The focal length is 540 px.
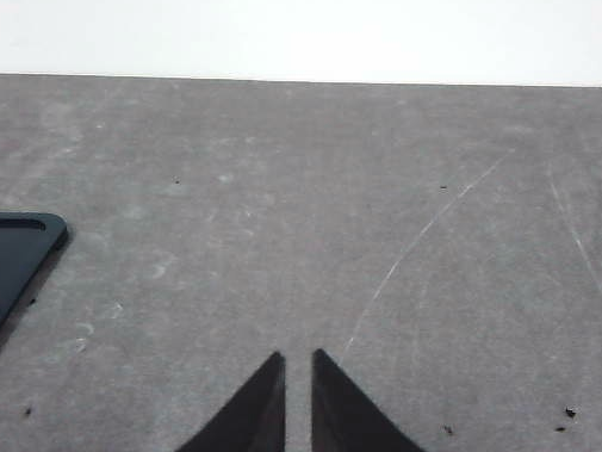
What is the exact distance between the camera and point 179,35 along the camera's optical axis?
653 mm

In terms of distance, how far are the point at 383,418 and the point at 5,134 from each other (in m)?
0.538

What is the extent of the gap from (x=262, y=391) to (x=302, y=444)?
154mm

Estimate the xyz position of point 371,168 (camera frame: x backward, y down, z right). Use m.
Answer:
(-0.482, -0.051, 0.063)

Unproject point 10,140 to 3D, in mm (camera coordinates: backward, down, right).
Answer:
(-507, -81, -273)

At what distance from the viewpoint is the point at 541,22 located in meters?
0.649

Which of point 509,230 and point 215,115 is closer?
point 509,230

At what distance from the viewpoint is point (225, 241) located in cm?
37.6

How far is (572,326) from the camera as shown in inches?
12.29

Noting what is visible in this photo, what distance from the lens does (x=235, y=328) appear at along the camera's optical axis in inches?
11.86

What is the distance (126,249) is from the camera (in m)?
0.363

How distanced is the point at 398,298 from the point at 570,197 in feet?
0.692

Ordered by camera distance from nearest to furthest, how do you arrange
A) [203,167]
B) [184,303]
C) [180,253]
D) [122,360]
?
[122,360] → [184,303] → [180,253] → [203,167]

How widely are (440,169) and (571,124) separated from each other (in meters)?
0.206

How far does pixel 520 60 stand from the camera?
0.672 m

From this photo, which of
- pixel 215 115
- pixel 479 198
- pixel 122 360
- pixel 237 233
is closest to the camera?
pixel 122 360

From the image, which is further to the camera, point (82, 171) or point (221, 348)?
point (82, 171)

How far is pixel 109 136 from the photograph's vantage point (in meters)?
0.524

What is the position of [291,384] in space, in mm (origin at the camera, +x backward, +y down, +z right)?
(-268, 80, -5)

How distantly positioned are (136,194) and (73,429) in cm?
22.1

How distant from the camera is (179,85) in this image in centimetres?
66.6

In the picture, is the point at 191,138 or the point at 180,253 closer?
the point at 180,253

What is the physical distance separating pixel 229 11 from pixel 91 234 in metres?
0.373
